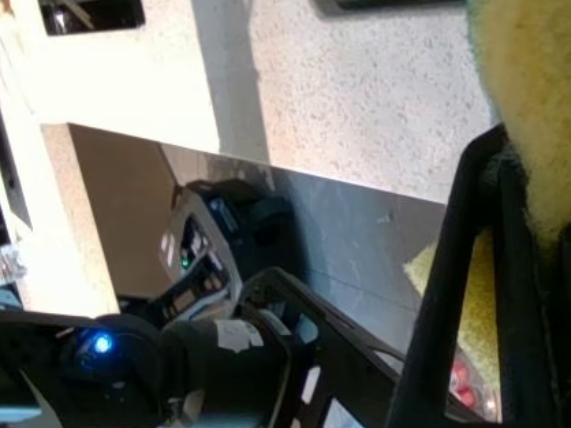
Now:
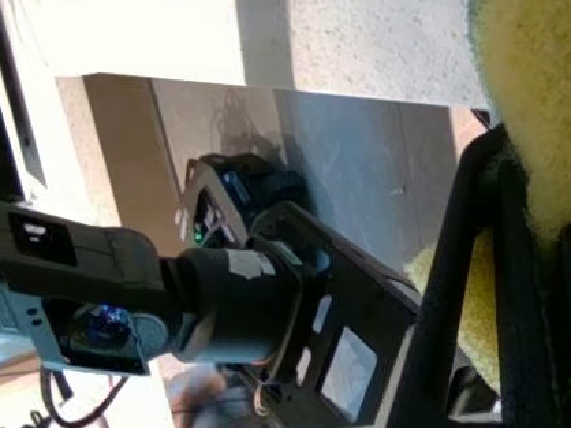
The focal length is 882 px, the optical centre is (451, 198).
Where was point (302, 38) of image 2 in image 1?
[288, 120]
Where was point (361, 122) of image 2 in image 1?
hidden
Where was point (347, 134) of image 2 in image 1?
hidden
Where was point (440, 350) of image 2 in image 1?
on the gripper
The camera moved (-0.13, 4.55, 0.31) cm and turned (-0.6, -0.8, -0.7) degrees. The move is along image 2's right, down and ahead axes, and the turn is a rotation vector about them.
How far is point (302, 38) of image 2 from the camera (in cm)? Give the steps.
Match in image 1: (288, 120)
Lens distortion: small
Corrected for the turn = (288, 120) rotated by (0.6, 0.8, 0.7) degrees = (302, 109)
Shift in y = 109 - 38 = 71 px
Pixels from centre = 109 - 198 = -89 px
Depth = (focal length * move down - pixels from centre * move ahead) / shift = (882 * 4.55 - (-89) * 0.31) / 71 = (4013.1 - (-27.59)) / 71 = 4040.69 / 71 = 56.9 cm
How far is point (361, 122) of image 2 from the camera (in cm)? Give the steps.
Match in image 1: hidden, so can't triangulate
Depth ≈ 235.8 cm
